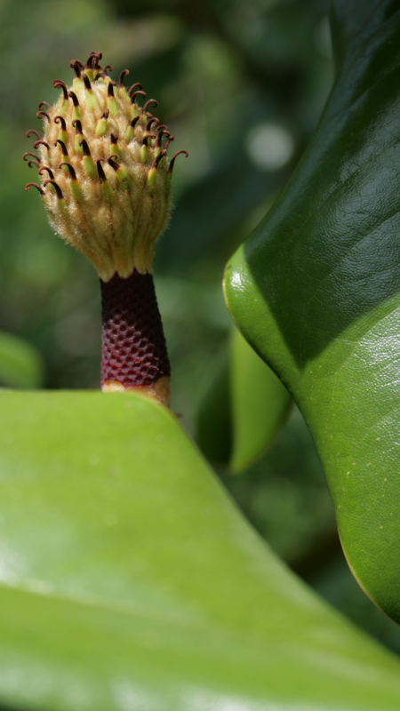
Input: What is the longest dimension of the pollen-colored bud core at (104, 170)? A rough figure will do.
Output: ~0.04 m.
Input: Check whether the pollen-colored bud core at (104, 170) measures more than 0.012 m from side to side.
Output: Yes.
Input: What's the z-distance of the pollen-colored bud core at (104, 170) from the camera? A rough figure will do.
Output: ~0.19 m.
